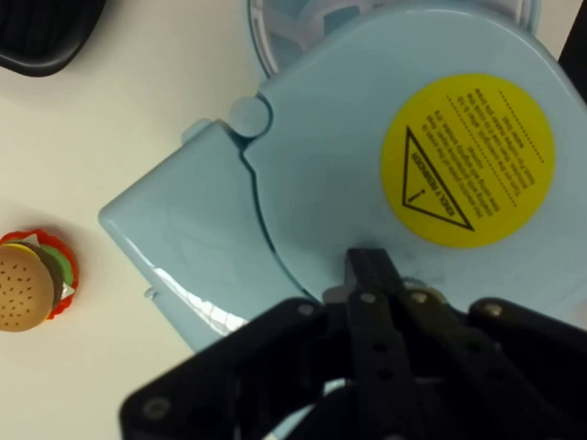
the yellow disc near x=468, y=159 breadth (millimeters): 66
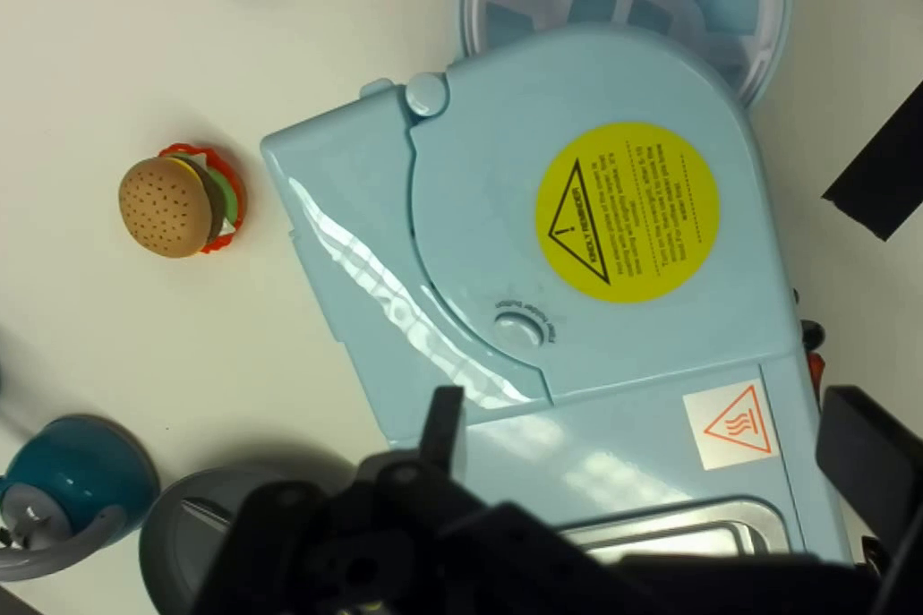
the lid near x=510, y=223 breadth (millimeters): 175
